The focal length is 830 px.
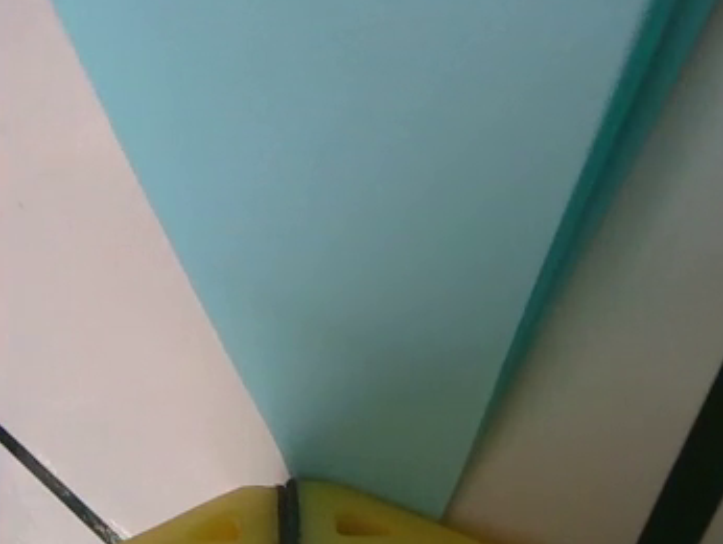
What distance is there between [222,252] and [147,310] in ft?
0.068

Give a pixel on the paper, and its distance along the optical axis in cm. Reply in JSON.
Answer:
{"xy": [383, 30], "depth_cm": 6.6}

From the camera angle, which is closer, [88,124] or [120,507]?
[88,124]

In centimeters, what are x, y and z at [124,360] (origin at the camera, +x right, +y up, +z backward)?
(-3.2, -1.2, -10.9)

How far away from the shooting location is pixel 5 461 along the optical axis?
0.457 ft

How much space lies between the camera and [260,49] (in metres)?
0.075

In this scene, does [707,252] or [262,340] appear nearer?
[707,252]

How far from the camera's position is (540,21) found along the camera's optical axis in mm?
59

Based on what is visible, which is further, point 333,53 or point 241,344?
point 241,344

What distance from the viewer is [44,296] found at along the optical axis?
11.6 cm

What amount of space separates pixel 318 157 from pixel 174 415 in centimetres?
4.7

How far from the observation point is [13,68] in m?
0.105

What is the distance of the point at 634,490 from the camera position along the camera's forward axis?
2.79 inches

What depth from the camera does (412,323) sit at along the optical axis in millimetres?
75

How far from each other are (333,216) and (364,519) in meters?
0.030

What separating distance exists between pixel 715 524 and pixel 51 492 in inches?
4.04

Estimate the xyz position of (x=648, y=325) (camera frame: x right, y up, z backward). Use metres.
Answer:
(0.022, -0.004, -0.066)

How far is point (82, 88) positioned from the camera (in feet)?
0.320
